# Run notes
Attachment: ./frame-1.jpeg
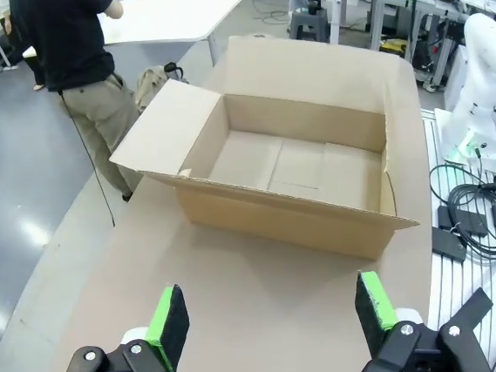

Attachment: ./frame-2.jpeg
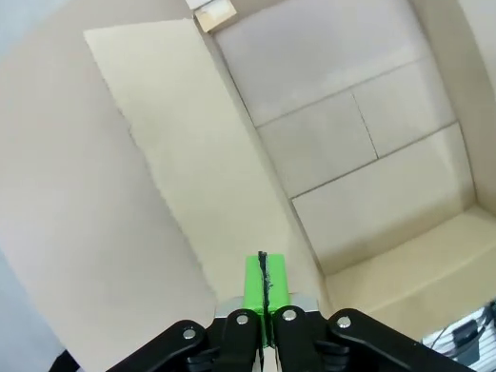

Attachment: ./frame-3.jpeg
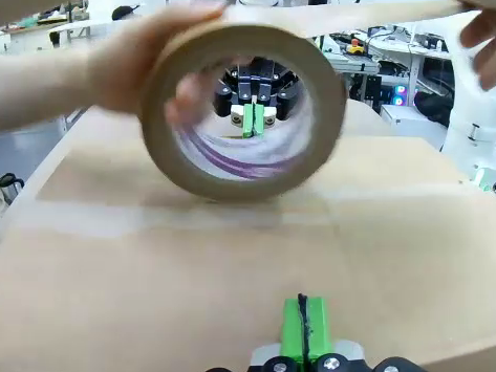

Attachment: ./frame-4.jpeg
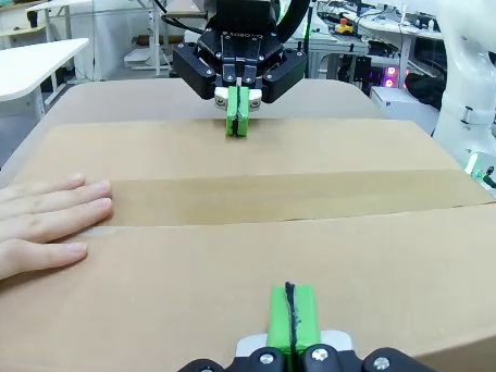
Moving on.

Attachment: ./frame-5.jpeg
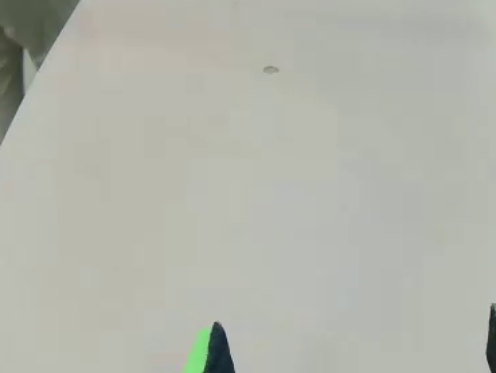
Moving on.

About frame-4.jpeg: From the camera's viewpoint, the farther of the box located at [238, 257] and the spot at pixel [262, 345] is the box located at [238, 257].
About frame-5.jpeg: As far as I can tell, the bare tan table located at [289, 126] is 1.6 feet from the camera.
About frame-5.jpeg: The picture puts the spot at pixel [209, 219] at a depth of 1.5 feet.
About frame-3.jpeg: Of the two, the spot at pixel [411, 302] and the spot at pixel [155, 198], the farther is the spot at pixel [155, 198].
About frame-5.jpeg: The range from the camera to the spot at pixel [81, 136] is 1.5 feet.
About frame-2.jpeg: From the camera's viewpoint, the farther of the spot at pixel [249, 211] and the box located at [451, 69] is the box located at [451, 69].
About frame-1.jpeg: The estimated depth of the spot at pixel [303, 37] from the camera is 8.1 feet.
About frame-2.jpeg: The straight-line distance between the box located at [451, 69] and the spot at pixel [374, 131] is 0.4 feet.
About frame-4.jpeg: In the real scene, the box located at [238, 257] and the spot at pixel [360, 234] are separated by 0.2 feet, point to point.
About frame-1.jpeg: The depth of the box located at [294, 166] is 2.1 feet.
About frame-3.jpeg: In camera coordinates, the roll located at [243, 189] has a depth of 0.8 feet.
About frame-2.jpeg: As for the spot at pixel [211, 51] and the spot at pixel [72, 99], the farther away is the spot at pixel [72, 99].
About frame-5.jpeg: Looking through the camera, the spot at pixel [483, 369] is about 1.3 feet away.
